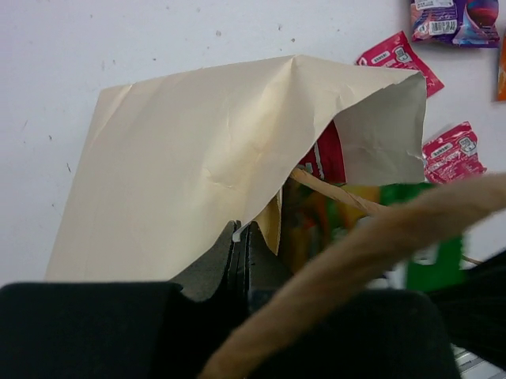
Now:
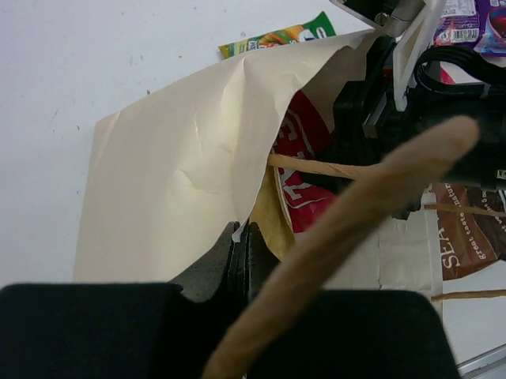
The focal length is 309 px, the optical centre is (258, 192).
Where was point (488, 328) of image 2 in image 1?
hidden
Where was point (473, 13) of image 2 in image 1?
[451, 4]
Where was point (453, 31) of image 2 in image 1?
[431, 23]
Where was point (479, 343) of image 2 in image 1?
hidden
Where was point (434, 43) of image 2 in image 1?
[413, 36]
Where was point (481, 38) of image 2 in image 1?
[459, 29]
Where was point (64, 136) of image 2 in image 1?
[36, 147]
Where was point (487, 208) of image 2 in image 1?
hidden
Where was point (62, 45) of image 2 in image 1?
[29, 52]
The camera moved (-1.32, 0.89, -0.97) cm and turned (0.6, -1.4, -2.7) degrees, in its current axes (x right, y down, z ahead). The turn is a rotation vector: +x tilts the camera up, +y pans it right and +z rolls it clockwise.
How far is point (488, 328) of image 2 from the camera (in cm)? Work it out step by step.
Match in image 1: hidden, so can't triangulate
Estimated depth ~ 41.8 cm
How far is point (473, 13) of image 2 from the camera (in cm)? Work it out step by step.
Match in image 1: (451, 4)
Lens distortion: small
With the camera's turn undone = (451, 4) rotated by (-0.6, 1.4, 2.7) degrees = (469, 15)
Shift in x = 469 - 473 = -4 px, too small to triangulate
Estimated depth ~ 43.5 cm
